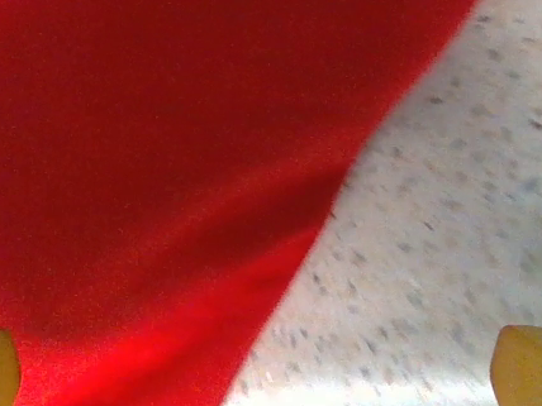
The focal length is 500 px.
From the lens, the red cloth at pixel (x=94, y=89) is about 12.8 cm away.
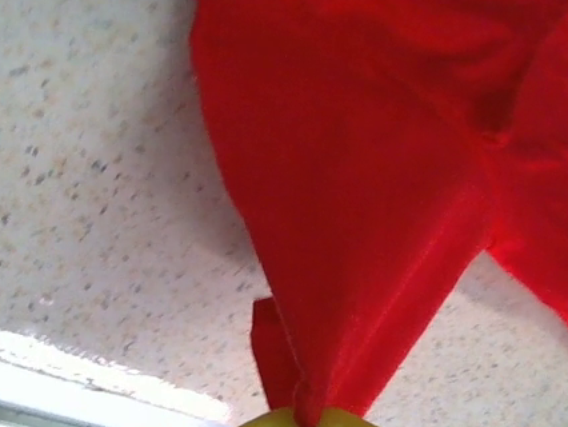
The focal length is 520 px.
From the lens, the red cloth at pixel (x=394, y=170) is about 23.6 cm away.
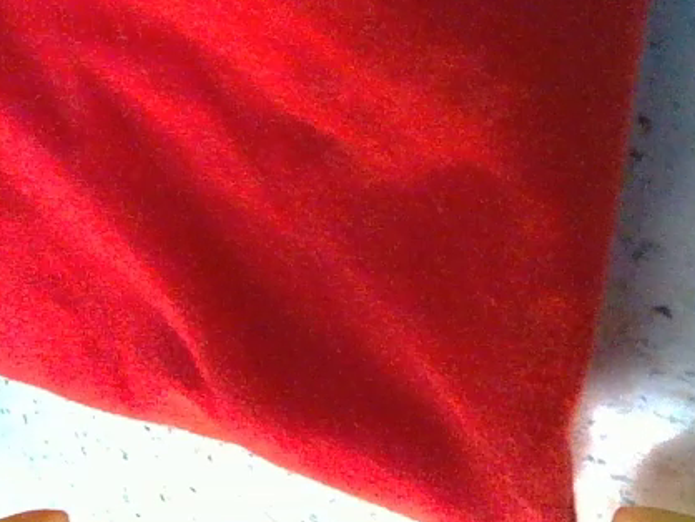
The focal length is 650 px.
From the lens, the red t-shirt at pixel (x=295, y=178) is about 10.5 cm away.
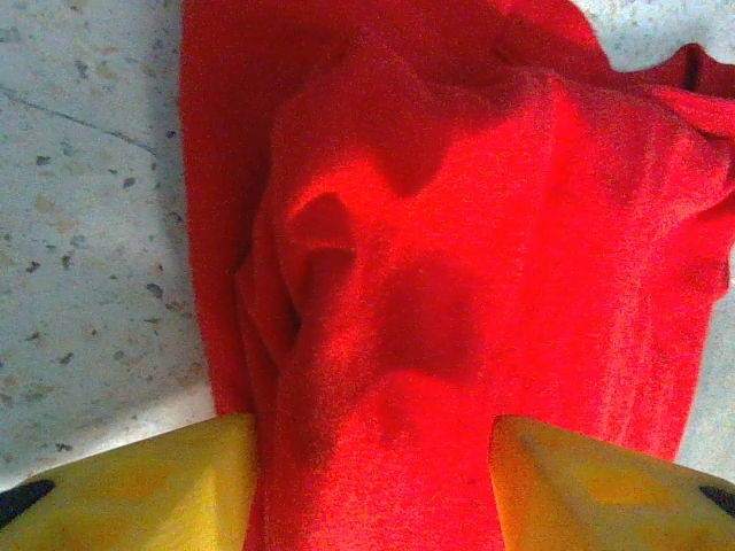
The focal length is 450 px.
From the lens, the rumpled red t-shirt at pixel (x=459, y=287) is about 10.1 cm away.
